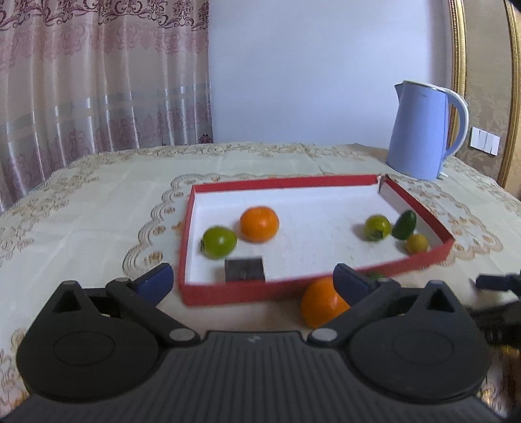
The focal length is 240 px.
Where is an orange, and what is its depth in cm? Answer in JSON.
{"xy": [259, 222], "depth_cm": 26.0}
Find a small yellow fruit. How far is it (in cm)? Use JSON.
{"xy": [416, 243], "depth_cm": 23.5}
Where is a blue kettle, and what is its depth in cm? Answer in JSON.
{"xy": [418, 150], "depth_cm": 45.3}
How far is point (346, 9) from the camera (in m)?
0.763
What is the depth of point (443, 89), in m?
0.383
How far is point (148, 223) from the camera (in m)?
0.311
